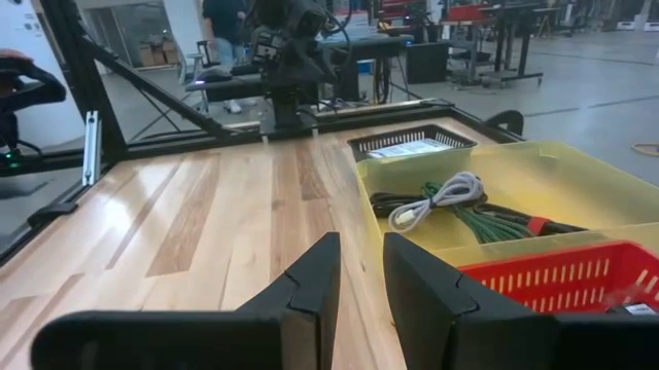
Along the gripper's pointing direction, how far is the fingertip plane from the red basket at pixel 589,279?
approximately 11.6 cm
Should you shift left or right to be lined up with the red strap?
right
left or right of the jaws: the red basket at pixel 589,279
right
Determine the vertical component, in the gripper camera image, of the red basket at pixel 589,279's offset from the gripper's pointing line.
down by 9.9 cm
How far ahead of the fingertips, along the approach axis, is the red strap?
approximately 20.1 cm
